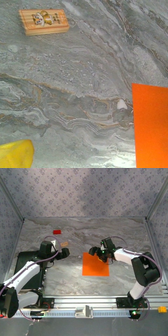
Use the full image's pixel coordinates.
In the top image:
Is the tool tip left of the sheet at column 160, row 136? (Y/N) Y
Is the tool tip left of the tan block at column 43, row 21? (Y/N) N
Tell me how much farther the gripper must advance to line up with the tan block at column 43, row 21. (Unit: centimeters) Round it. about 15 centimeters
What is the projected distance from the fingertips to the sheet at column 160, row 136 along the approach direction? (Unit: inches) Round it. about 6 inches
